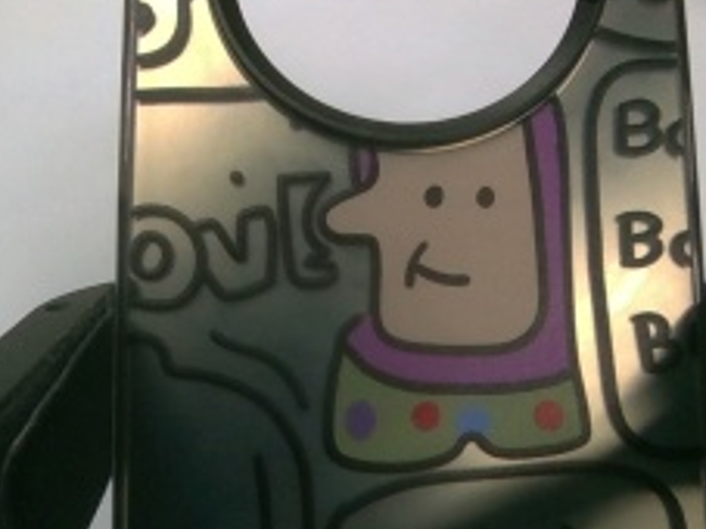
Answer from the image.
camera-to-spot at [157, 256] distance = 78 millimeters
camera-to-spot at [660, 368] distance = 79 millimeters
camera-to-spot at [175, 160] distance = 80 millimeters
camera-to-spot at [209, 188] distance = 79 millimeters
